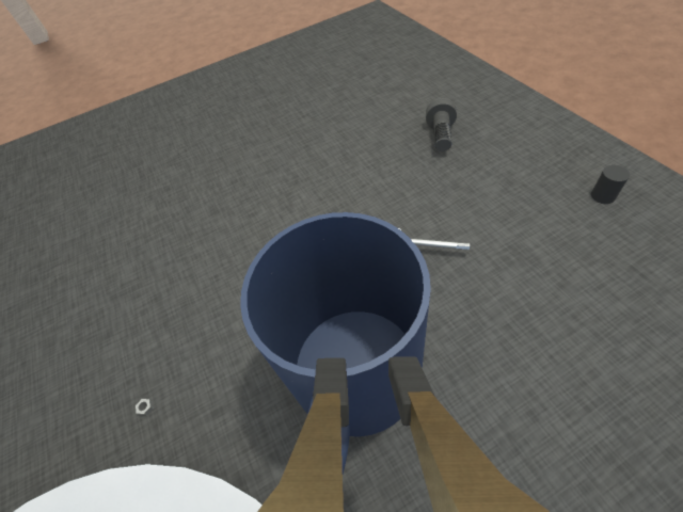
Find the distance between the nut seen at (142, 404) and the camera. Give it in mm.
274
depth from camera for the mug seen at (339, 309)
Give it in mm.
288
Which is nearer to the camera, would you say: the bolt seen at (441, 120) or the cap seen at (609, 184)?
cap
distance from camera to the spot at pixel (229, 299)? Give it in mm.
319
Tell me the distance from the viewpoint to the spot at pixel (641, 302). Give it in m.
0.27
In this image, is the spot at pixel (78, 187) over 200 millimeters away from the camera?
yes
